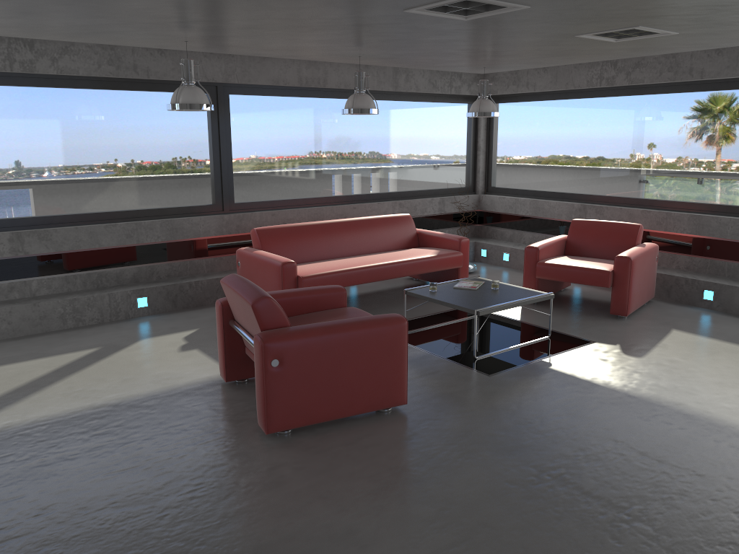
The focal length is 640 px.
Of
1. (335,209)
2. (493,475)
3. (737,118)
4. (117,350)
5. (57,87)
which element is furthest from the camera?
(335,209)

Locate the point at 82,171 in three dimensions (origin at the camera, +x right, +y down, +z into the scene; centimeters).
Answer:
(-297, -110, 664)

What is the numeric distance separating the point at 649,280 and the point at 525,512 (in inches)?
180

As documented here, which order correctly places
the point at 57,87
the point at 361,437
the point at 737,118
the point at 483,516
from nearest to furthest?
the point at 483,516 → the point at 361,437 → the point at 57,87 → the point at 737,118

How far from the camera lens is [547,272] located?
22.7 feet

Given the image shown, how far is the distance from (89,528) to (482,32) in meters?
4.25

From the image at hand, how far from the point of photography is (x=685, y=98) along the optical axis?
7470 mm

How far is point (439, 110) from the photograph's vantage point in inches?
371

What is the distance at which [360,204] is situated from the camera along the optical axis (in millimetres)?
8663

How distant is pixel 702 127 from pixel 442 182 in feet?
11.8

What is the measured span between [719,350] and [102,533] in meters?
5.11

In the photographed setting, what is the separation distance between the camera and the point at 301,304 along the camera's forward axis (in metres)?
4.99

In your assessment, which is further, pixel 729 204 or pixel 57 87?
pixel 729 204

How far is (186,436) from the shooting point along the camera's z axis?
405cm

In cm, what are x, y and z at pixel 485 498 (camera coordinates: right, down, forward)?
(61, 116, 335)

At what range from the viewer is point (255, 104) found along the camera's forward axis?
7.67 meters

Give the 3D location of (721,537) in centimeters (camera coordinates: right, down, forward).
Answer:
(166, 123, 301)

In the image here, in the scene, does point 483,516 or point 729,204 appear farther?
point 729,204

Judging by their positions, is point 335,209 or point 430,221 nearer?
point 335,209

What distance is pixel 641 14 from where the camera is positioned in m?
4.27

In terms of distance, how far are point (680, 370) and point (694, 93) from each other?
3.83 meters

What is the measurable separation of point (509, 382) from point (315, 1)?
3.03 m

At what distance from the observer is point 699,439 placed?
3986mm
